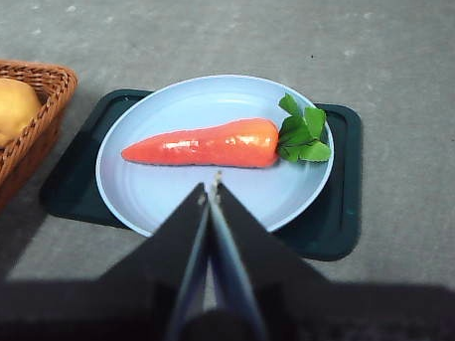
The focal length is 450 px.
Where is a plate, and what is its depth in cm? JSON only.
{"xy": [140, 193], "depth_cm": 37.7}
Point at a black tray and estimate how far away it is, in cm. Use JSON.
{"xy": [324, 234], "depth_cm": 33.2}
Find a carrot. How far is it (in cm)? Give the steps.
Location: (242, 143)
Edge pixels: (134, 143), (276, 143)
Span in the image = 276 - 134 = 142 px
Actual span ~ 12.5 cm
Distance from the camera = focal length * actual span / span in the image = 450 * 12.5 / 142 = 39.6 cm
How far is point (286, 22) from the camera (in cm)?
57.1
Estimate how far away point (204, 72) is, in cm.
51.4
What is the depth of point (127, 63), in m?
0.546
